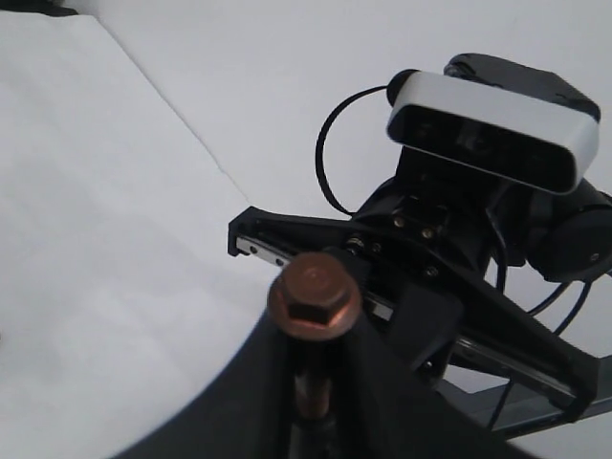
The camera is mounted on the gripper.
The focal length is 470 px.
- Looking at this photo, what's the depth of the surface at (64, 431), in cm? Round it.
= 34
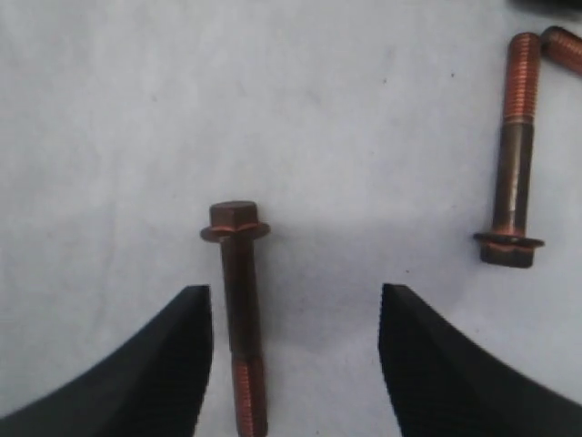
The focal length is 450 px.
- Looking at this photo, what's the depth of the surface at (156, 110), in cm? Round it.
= 14
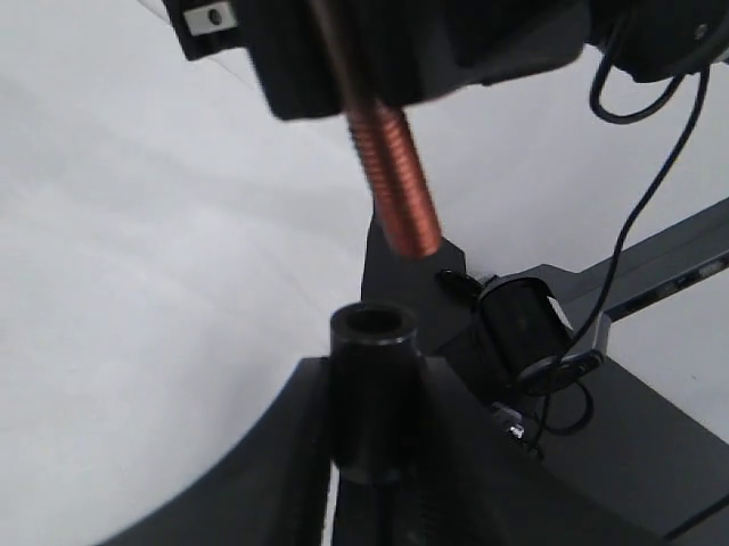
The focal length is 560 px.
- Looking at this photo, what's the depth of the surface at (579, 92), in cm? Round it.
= 66
